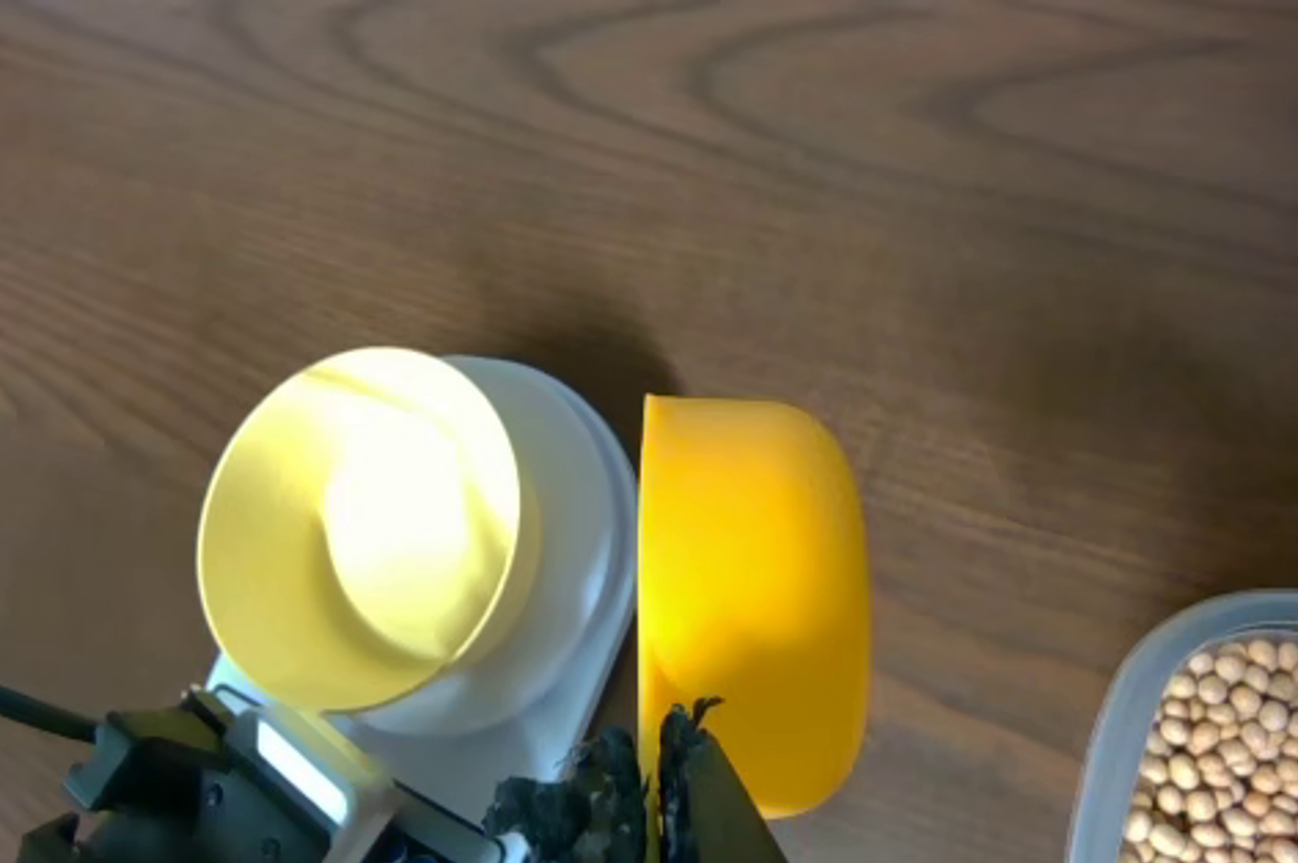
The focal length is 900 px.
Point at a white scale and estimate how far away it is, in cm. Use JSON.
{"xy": [488, 726], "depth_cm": 31.9}
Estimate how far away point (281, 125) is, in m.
0.458
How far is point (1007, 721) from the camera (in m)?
0.292
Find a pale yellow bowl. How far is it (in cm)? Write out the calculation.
Pixel: (367, 526)
Edges: (285, 383), (432, 678)
Size in pixels = sqrt((432 - 285)**2 + (678 - 383)**2) = 330 px
Actual size ~ 11.3 cm
Distance from the camera = focal length * actual size / size in pixels = 900 * 11.3 / 330 = 30.8 cm
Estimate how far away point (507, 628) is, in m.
0.277
